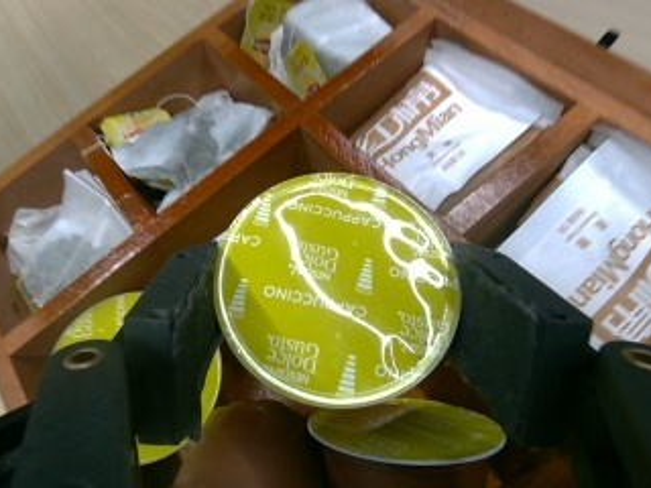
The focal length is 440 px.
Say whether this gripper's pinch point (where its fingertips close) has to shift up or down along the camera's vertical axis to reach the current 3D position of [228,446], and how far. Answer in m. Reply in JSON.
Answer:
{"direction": "down", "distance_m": 0.048}

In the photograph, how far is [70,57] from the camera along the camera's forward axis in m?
0.255

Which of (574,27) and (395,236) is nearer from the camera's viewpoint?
(395,236)

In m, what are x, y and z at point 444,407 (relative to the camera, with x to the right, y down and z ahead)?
(0.034, 0.048, 0.131)

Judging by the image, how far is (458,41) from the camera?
0.506 feet

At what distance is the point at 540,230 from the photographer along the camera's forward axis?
131mm

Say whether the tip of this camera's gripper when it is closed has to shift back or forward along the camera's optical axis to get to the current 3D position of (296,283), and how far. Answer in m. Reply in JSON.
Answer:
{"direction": "back", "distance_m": 0.029}

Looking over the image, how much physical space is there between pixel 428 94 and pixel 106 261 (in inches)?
4.91

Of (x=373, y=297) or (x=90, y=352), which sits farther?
(x=373, y=297)

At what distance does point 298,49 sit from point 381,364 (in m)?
0.136

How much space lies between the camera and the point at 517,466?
0.403ft

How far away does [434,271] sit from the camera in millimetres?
86

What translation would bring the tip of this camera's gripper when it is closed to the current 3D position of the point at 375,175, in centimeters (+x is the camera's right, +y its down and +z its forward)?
(1.4, -2.7, 2.3)

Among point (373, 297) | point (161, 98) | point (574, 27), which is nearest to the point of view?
point (373, 297)

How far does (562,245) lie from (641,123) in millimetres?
41

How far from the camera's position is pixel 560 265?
0.417 ft

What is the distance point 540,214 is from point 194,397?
0.108m

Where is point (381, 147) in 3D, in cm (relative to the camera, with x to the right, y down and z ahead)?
(2.0, -3.5, 16.0)

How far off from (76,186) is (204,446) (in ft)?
0.333

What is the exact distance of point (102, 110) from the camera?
0.164 m

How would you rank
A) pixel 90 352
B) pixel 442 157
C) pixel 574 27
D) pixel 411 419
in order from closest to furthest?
pixel 90 352 → pixel 411 419 → pixel 442 157 → pixel 574 27

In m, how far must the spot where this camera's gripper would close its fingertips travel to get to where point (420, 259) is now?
0.032

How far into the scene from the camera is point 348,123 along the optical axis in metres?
0.162

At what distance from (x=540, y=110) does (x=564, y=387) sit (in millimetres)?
103

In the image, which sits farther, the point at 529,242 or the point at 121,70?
the point at 121,70

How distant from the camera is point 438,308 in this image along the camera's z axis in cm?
8.4

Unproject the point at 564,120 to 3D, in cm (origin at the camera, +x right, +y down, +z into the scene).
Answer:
(6.9, -3.6, 13.3)
